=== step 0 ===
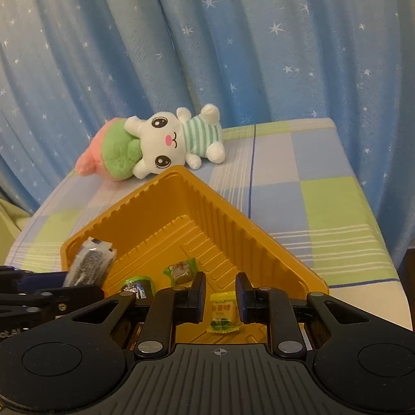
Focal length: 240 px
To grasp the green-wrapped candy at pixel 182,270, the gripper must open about 1.0 inches.
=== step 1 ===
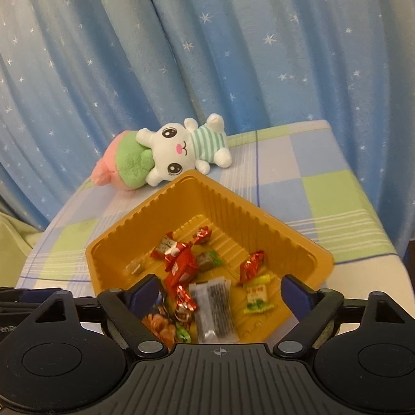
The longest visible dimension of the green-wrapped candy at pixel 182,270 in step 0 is 1.4 inches.
